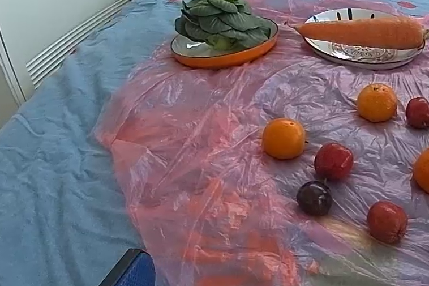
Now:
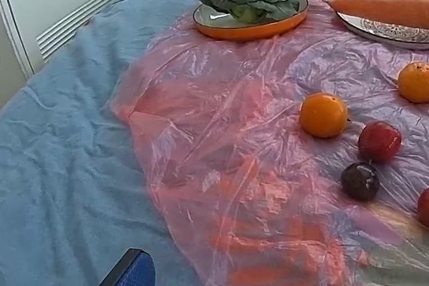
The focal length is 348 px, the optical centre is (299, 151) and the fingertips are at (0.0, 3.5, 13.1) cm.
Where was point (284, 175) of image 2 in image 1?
[245, 194]
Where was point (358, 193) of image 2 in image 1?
[311, 209]
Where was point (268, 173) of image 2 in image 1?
[231, 192]
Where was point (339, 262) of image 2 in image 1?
[292, 271]
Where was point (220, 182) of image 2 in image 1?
[189, 202]
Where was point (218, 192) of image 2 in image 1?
[187, 211]
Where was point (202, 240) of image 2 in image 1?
[173, 253]
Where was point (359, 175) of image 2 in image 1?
[311, 193]
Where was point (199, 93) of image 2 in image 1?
[173, 121]
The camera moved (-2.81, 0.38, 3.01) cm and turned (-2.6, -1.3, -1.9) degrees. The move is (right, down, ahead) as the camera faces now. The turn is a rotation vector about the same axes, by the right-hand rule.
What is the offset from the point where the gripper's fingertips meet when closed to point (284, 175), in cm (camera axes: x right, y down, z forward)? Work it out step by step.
In image 1: (245, 194)
Lens distortion: small
Without the rotation = (245, 194) rotated by (2.6, 1.3, 1.9) degrees = (252, 176)
Disparity in x = 252 - 284 = -32 px
Pixels from centre = 252 - 299 = -47 px
Depth = (focal length * move right - pixels from centre * move ahead) / disparity = (348 * (-2.81) - (-47) * 3.01) / (-32) = (-977.88 - (-141.47)) / (-32) = -836.41 / (-32) = 26.1 cm
Right of the camera = (x - centre x) * depth / focal length = (284 - 299) * 26.1 / 348 = -1.1 cm
Down from the camera = (y - centre y) * depth / focal length = (175 - 151) * 26.1 / 348 = 1.8 cm
From the fingertips = (right, down, depth) - fingertips = (-1.1, 1.8, 26.1) - (0.0, 3.5, 13.1) = (-1.1, -1.7, 13.0) cm
Between the fingers? no
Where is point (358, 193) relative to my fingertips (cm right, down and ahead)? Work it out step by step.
In image 1: (311, 209)
Lens distortion: small
Without the rotation = (311, 209) rotated by (2.6, 1.3, 1.9) degrees = (317, 193)
Disparity in x = 317 - 358 = -41 px
Pixels from centre = 317 - 299 = 18 px
Depth = (focal length * move right - pixels from centre * move ahead) / disparity = (348 * (-2.81) - 18 * 3.01) / (-41) = (-977.88 - 54.18) / (-41) = -1032.06 / (-41) = 25.2 cm
Right of the camera ≈ 4.4 cm
Down from the camera ≈ 3.1 cm
From the fingertips = (right, down, depth) - fingertips = (4.4, 3.1, 25.2) - (0.0, 3.5, 13.1) = (4.4, -0.4, 12.1) cm
Between the fingers? no
